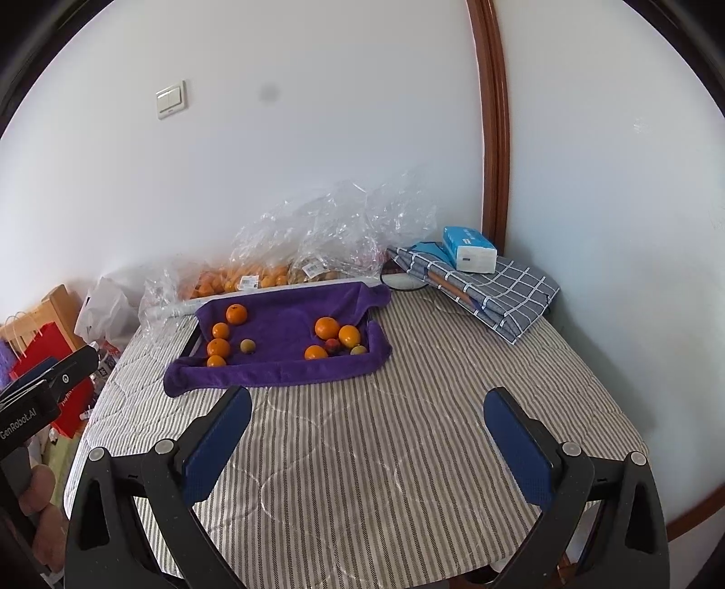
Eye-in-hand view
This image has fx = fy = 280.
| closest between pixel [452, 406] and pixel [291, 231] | pixel [452, 406] |
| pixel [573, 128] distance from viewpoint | 13.6 inches |
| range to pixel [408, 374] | 15.5 inches |
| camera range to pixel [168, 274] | 18.9 inches |
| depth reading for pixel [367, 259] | 22.2 inches |
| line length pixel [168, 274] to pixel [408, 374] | 20.3 inches |
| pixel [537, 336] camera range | 16.8 inches |
